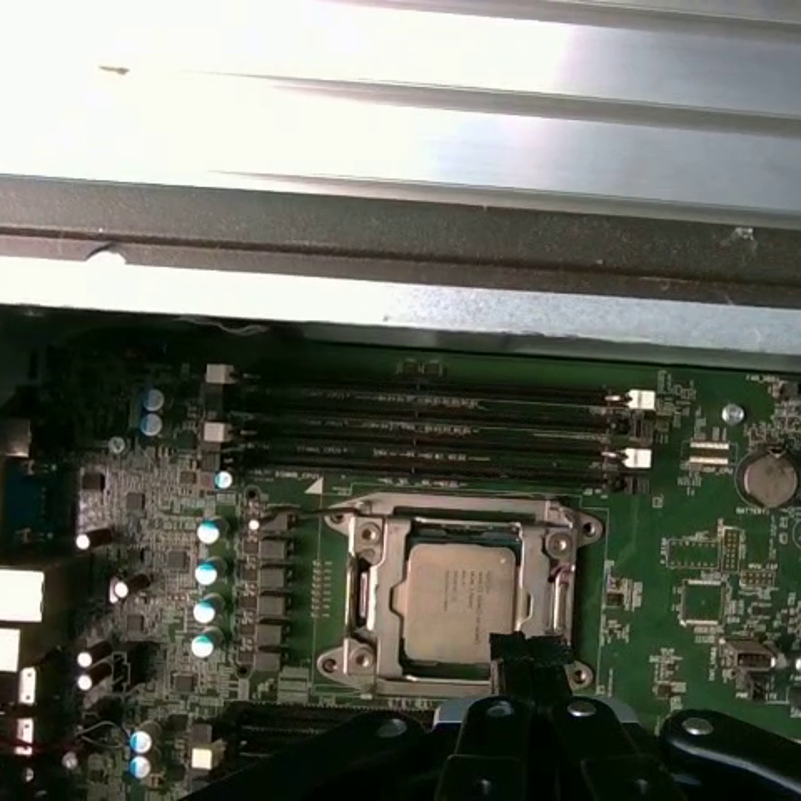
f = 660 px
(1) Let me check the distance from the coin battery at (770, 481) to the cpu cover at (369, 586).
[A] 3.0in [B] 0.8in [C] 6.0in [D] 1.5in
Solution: [C] 6.0in
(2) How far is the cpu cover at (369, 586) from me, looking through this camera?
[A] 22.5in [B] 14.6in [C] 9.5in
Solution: [C] 9.5in
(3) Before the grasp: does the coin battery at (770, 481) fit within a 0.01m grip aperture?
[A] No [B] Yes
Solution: [A] No
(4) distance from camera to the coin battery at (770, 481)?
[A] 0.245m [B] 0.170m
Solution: [A] 0.245m
